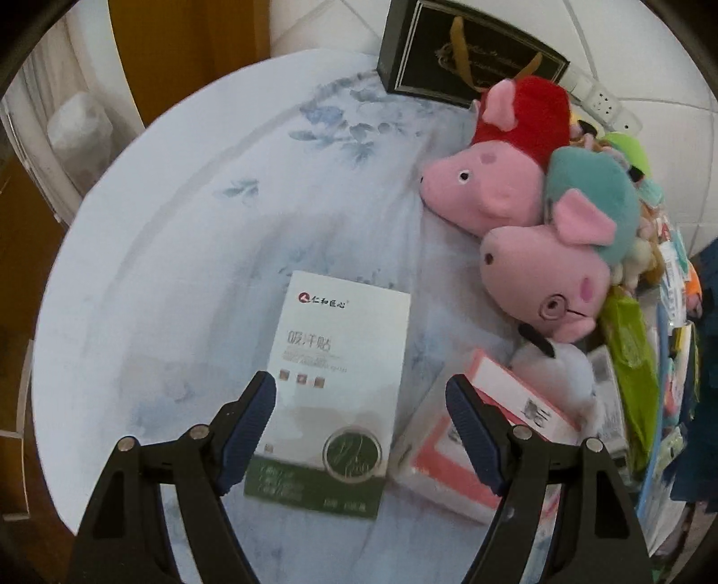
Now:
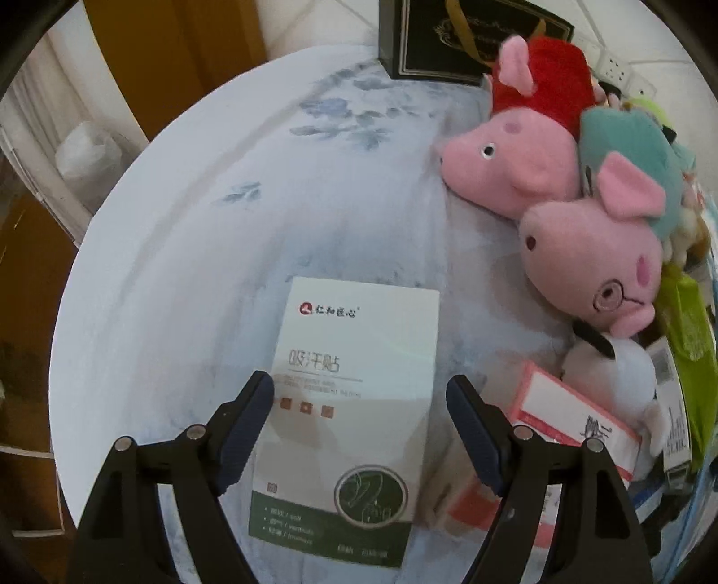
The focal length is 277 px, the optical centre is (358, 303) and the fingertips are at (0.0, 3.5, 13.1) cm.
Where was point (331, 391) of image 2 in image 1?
[323, 366]
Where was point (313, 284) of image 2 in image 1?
[310, 278]
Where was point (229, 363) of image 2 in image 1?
[226, 341]
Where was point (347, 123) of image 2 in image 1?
[341, 133]
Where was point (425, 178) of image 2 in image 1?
[405, 193]
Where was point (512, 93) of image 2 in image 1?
[493, 127]
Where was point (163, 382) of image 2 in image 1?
[160, 355]
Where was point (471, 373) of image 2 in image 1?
[432, 360]
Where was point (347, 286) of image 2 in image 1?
[338, 282]
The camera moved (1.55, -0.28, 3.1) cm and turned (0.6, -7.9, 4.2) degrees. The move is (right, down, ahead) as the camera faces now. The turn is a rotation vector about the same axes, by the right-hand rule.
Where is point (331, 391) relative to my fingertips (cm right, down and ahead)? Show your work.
In image 1: (323, 366)
Lens distortion: small
Without the rotation = (323, 366) rotated by (-0.6, 7.9, -4.2) degrees = (366, 370)
Disparity in x = 366 − 331 = 35 px
Pixels from centre = 366 − 358 = 8 px
Depth = (focal length × move right − pixels from centre × move ahead) / disparity = (277 × 1.55 − 8 × 3.1) / 35 = (429.35 − 24.8) / 35 = 404.55 / 35 = 11.6 cm
Right of the camera = (x − centre x) × depth / focal length = (331 − 358) × 11.6 / 277 = -1.1 cm
Down from the camera = (y − centre y) × depth / focal length = (391 − 303) × 11.6 / 277 = 3.7 cm
From the fingertips = (right, down, depth) − fingertips = (-1.1, 3.7, 11.6) − (0.0, 3.5, 13.1) = (-1.1, 0.2, -1.5) cm
Is that point where the fingertips would close? yes
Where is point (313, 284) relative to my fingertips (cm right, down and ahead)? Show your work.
In image 1: (310, 278)
Lens distortion: small
Without the rotation = (310, 278) rotated by (-0.6, 7.9, -4.2) degrees = (347, 283)
Disparity in x = 347 − 313 = 34 px
Pixels from centre = 347 − 358 = -11 px
Depth = (focal length × move right − pixels from centre × move ahead) / disparity = (277 × 1.55 − (-11) × 3.1) / 34 = (429.35 − (-34.1)) / 34 = 463.45 / 34 = 13.6 cm
Right of the camera = (x − centre x) × depth / focal length = (313 − 358) × 13.6 / 277 = -2.2 cm
Down from the camera = (y − centre y) × depth / focal length = (284 − 303) × 13.6 / 277 = -0.9 cm
From the fingertips = (right, down, depth) − fingertips = (-2.2, -0.9, 13.6) − (0.0, 3.5, 13.1) = (-2.2, -4.4, 0.5) cm
Is that point where the fingertips would close? no
